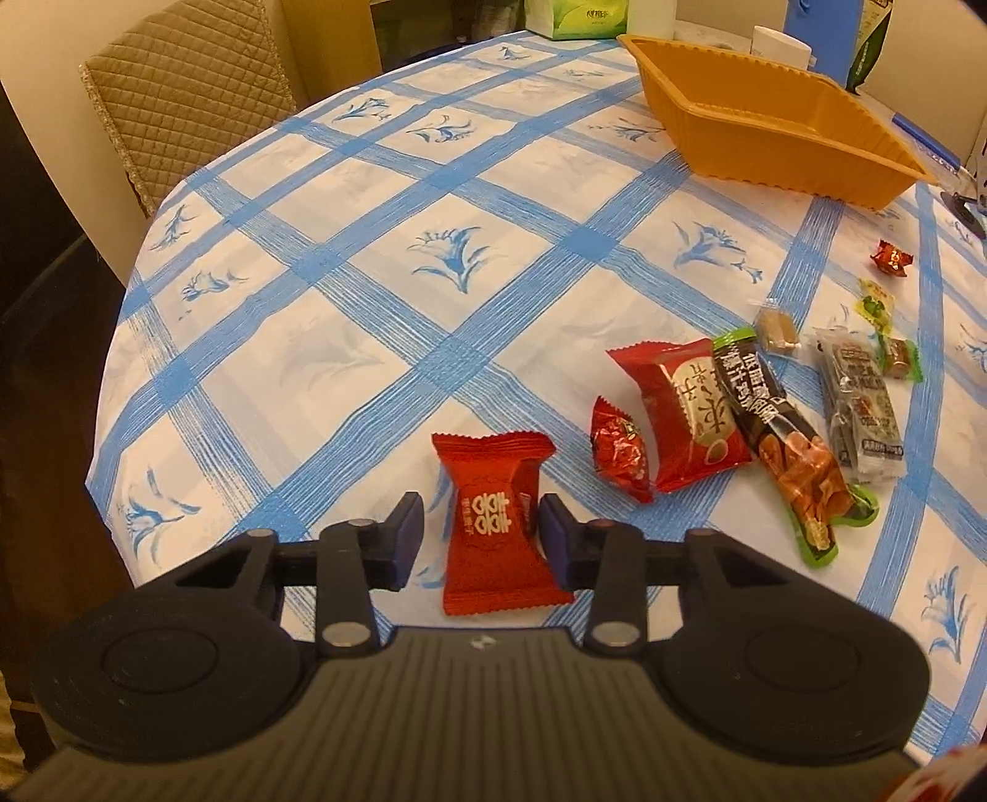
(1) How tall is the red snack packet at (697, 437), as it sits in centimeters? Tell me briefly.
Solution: It's 3.3 cm tall.
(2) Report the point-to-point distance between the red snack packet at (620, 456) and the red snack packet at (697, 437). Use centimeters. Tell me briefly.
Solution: Estimated: 3.2 cm.
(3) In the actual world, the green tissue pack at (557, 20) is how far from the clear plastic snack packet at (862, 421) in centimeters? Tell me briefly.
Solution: Approximately 62.5 cm.
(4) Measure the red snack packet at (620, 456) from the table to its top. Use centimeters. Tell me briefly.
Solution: It's 2.2 cm tall.
